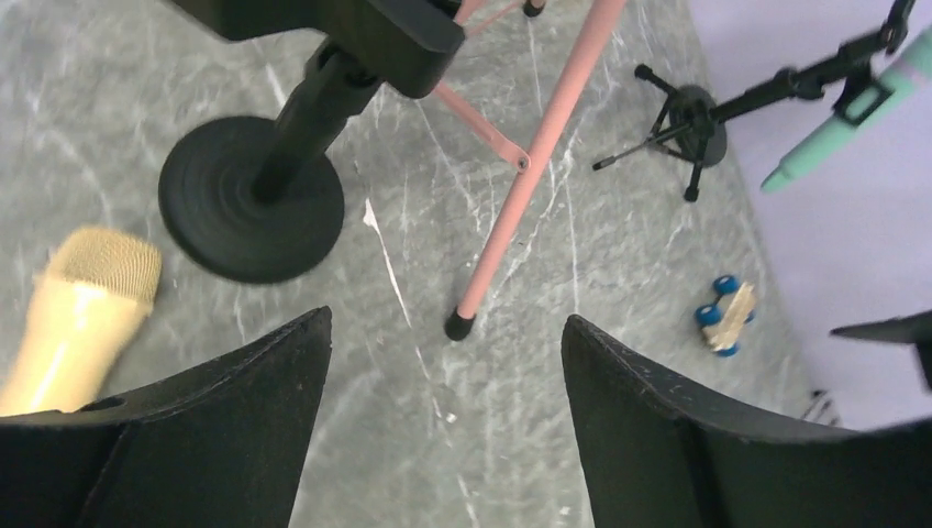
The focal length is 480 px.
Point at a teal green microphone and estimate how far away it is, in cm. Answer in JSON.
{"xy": [862, 109], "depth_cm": 48.9}
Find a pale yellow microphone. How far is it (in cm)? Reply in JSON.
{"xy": [91, 301], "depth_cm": 21.4}
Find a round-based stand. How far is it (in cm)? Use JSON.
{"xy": [257, 242], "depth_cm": 28.8}
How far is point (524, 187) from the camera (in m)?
0.275
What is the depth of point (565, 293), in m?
0.450
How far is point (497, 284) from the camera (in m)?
0.406
